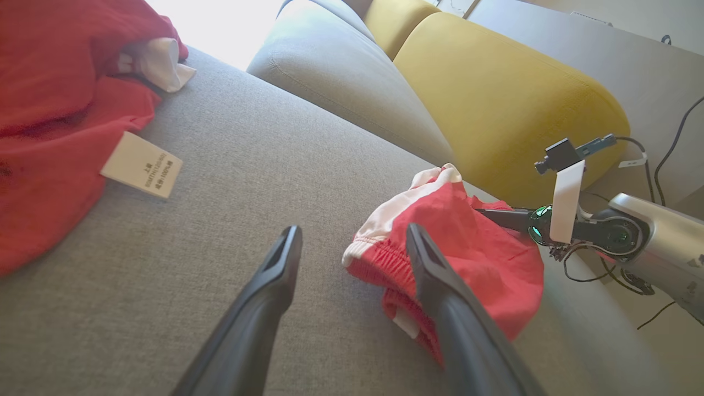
### What distance separates the surface at (455, 55) from the camera? Measure in cm.
101.4 centimetres

### What's the camera's distance to the surface at (262, 286)? Measure in cm.
7.6 centimetres

### Check: the surface at (294, 191) nearer than 10 centimetres to camera? (yes/no)
No

### hey which is further back, the surface at (324, 245) or the surface at (202, 86)
The surface at (202, 86)

### What depth would a depth sensor at the camera report for the surface at (348, 230)? Measure in cm.
21.5 centimetres

### Please report the distance between the lens and the surface at (348, 196). Measure in cm.
24.6 centimetres

### So how far is the surface at (348, 230) from the surface at (455, 55)? Measure in cm.
107.9 centimetres

